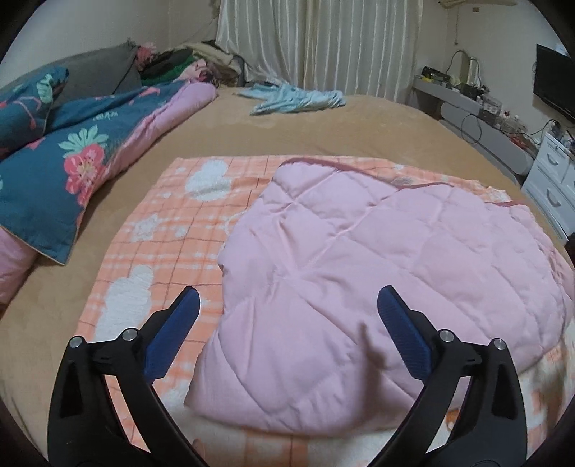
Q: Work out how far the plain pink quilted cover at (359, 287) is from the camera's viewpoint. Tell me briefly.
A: 14.6 cm or so.
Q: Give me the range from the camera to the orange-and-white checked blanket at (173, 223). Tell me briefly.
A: About 32.7 cm from the camera.
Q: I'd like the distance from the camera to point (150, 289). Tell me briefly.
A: 24.2 cm or so.
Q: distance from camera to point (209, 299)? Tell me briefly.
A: 24.0 cm.
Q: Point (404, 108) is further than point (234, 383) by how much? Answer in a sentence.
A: I'd say 102.5 cm.
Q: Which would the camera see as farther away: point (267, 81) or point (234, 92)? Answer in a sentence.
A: The more distant is point (267, 81).
